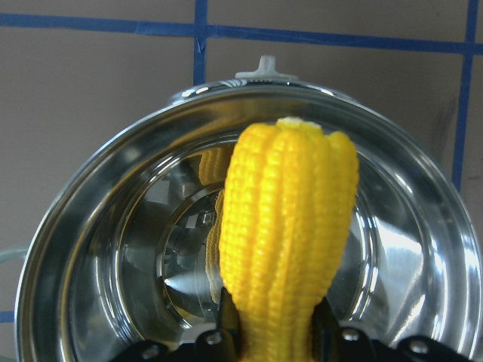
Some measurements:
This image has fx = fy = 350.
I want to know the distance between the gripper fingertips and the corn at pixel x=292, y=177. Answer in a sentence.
Measured from the fingertips, the corn at pixel x=292, y=177 is 0.069 metres away.
